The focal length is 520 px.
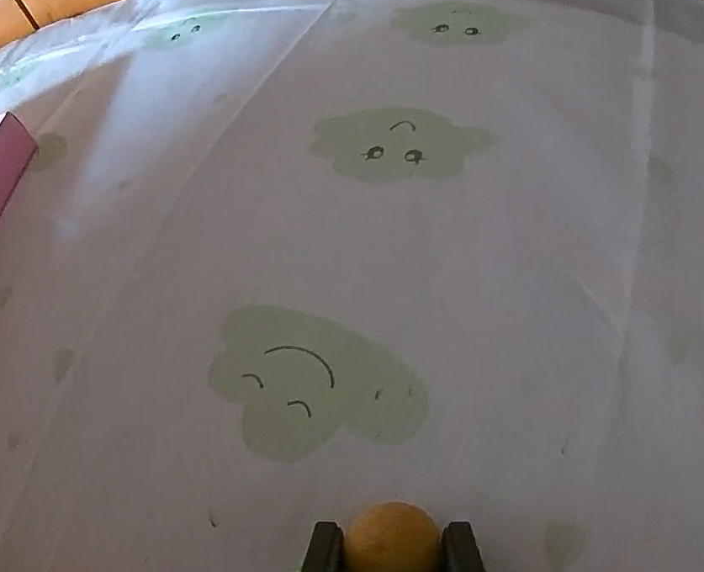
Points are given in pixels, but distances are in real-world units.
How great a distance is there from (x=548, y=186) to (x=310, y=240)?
80 mm

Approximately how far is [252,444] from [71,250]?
12.7 centimetres

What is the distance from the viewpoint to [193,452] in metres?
0.137

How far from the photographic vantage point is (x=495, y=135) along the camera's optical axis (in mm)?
179

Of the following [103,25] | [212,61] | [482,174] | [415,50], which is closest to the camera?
[482,174]

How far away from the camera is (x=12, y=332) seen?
7.15 inches

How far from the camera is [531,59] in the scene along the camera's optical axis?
0.201 metres

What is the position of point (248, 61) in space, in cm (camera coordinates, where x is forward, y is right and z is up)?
(24.2, -5.3, 11.5)

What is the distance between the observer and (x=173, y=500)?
13.0 centimetres

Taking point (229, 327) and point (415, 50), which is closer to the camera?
point (229, 327)

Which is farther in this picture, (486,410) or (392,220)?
(392,220)

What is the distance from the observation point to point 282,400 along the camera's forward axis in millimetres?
140

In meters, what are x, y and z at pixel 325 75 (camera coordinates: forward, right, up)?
(0.220, -0.013, 0.096)

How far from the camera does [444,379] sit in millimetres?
133

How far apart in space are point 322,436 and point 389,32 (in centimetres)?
19.4

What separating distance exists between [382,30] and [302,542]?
0.736 feet

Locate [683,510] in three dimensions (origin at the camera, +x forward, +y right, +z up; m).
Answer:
(0.100, 0.082, -0.052)

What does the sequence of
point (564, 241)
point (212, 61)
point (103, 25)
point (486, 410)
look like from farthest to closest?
point (103, 25) > point (212, 61) > point (564, 241) > point (486, 410)

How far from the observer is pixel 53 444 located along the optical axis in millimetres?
149

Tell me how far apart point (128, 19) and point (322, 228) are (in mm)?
304

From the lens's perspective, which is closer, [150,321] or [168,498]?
[168,498]

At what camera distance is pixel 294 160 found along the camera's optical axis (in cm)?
19.2

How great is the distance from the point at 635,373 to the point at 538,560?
0.185 ft
